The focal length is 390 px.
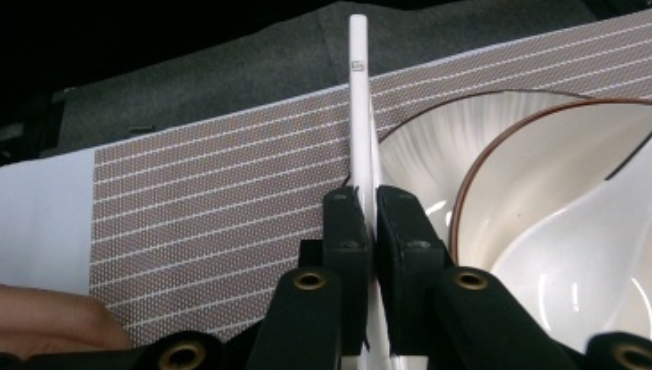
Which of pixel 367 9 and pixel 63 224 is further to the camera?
pixel 367 9

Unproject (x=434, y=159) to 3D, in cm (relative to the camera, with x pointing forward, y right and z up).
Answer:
(19.5, 5.5, 1.3)

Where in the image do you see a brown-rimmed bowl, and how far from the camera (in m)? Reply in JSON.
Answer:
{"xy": [536, 177], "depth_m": 0.149}

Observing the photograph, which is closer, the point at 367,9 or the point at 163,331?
the point at 163,331

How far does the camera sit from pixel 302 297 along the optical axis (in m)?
0.066

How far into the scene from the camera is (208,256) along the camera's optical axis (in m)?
0.202

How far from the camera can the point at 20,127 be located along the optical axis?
118.2cm

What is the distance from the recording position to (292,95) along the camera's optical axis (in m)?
1.093

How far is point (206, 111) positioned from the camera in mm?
1100

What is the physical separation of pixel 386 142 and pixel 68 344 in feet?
0.480

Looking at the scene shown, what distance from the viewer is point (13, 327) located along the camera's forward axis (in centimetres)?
13.4

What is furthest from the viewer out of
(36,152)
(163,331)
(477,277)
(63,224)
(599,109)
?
(36,152)

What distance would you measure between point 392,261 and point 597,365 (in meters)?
0.037

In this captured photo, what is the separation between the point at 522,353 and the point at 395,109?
0.192m

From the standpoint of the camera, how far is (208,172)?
0.750ft

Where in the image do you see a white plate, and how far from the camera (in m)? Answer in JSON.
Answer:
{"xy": [417, 147], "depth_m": 0.191}

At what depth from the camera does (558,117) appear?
131 mm

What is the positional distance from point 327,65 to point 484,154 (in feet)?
3.446

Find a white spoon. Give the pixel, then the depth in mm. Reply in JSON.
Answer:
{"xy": [601, 242], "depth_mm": 134}

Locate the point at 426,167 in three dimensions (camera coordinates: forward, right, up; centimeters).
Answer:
(19.4, 5.0, 0.9)
